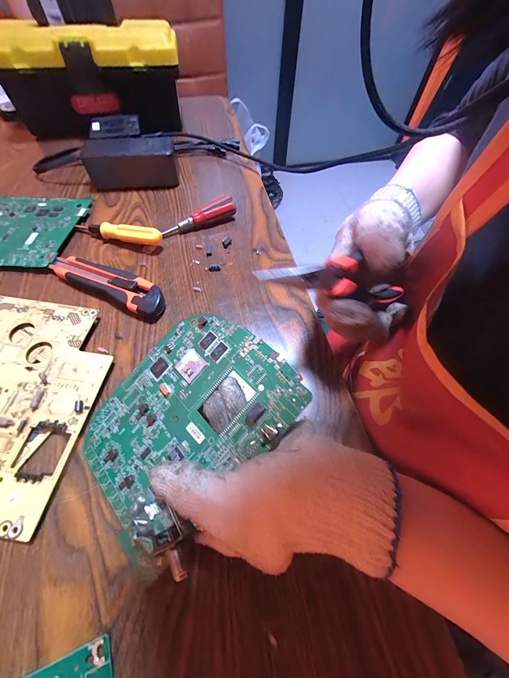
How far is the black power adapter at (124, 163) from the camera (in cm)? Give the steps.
Edges: (82, 162), (175, 158)
Actual span across the line of sight ≈ 14.9 cm
Span in pixels = √((175 − 82)² + (162 − 158)²) = 93 px
Focal length ≈ 260 px
Distance = focal length × actual span ÷ span in pixels = 260 × 14.9 ÷ 93 = 41.7 cm
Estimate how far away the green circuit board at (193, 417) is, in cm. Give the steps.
Edges: (273, 349), (125, 554)
Actual span across the line of sight ≈ 17.6 cm
Span in pixels = √((273 − 125)² + (554 − 349)²) = 253 px
Distance = focal length × actual span ÷ span in pixels = 260 × 17.6 ÷ 253 = 18.1 cm
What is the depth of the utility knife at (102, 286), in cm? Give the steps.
Edges: (56, 258), (164, 310)
Actual span across the line of sight ≈ 13.7 cm
Span in pixels = √((164 − 56)² + (310 − 258)²) = 120 px
Distance = focal length × actual span ÷ span in pixels = 260 × 13.7 ÷ 120 = 29.7 cm
